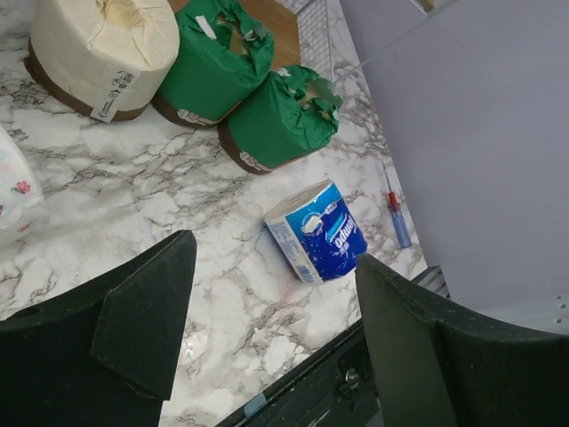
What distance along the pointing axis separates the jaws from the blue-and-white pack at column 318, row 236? 7.2 in
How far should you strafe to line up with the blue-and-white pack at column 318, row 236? 1.8 in to the right
